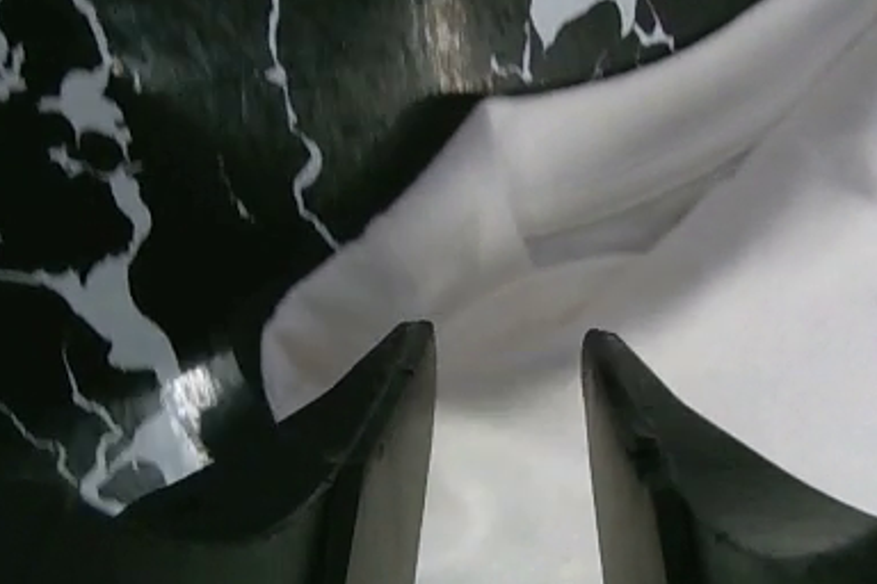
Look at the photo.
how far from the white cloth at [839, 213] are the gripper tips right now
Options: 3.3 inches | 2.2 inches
3.3 inches
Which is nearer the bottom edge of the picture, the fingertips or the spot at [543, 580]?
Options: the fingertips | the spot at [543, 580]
the spot at [543, 580]
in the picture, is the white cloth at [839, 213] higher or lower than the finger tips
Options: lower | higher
higher
